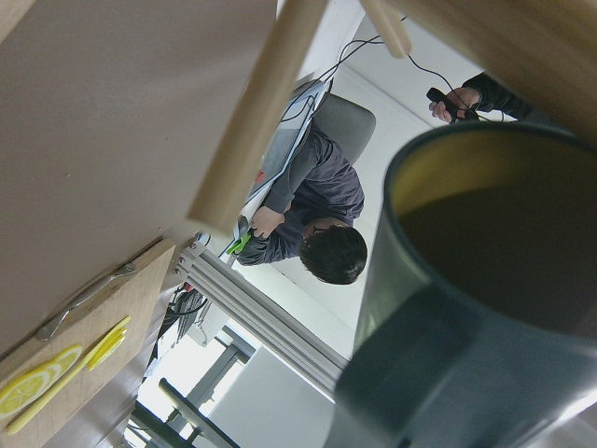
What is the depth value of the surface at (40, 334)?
0.404m

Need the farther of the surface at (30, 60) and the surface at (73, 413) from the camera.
the surface at (73, 413)

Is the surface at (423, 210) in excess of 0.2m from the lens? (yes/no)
no

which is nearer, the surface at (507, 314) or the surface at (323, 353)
the surface at (507, 314)

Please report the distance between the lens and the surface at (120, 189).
0.365m

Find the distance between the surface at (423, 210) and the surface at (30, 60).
0.198m

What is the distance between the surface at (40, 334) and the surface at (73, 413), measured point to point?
0.314m

